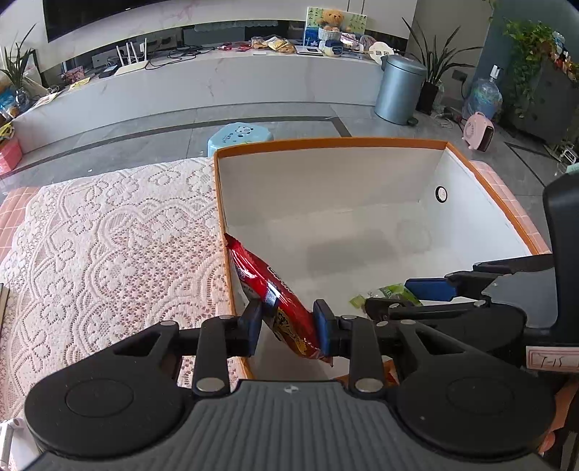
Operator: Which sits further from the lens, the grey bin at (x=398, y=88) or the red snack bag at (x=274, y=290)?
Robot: Looks like the grey bin.
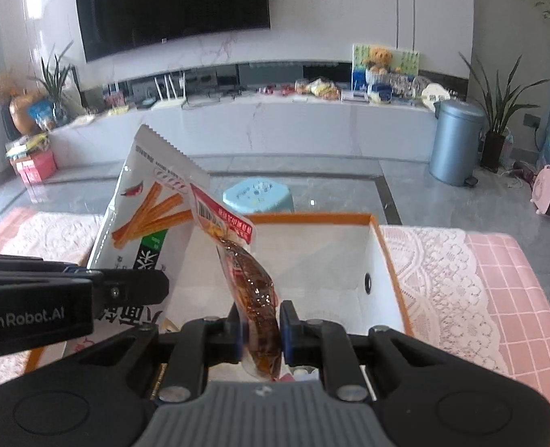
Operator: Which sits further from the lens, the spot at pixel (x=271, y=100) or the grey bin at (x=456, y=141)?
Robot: Looks like the spot at pixel (x=271, y=100).
